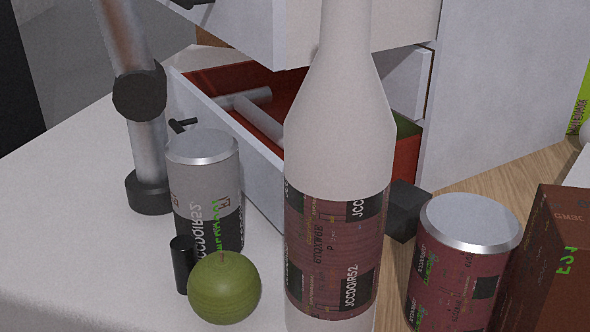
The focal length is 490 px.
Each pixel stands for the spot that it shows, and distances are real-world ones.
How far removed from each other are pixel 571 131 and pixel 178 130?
55.5 centimetres

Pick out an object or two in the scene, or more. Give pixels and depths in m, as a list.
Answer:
- can [206, 189]: 0.432 m
- cube [404, 210]: 0.492 m
- cylinder [183, 259]: 0.428 m

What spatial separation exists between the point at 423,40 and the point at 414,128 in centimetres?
15.6

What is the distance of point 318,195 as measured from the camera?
32.0 cm

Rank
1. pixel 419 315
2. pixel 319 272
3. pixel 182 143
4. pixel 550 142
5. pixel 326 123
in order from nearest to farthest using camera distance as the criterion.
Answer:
pixel 326 123 → pixel 319 272 → pixel 419 315 → pixel 182 143 → pixel 550 142

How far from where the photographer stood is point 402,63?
530 mm

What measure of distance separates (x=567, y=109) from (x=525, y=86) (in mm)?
126

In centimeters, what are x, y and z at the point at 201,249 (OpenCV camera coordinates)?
(-8.9, 7.9, 46.6)

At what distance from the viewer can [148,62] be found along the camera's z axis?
0.485 meters

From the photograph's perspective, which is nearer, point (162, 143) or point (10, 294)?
point (10, 294)

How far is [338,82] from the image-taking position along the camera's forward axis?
11.61 inches

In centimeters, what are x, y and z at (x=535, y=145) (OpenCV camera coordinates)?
(32.7, -2.8, 67.4)

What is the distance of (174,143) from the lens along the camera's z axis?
443mm

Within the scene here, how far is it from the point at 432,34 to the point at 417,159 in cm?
14.7

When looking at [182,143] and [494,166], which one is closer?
[182,143]

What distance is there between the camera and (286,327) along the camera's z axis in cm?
41.9

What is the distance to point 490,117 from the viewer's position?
59.0 cm

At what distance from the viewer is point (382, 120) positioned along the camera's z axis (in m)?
0.307
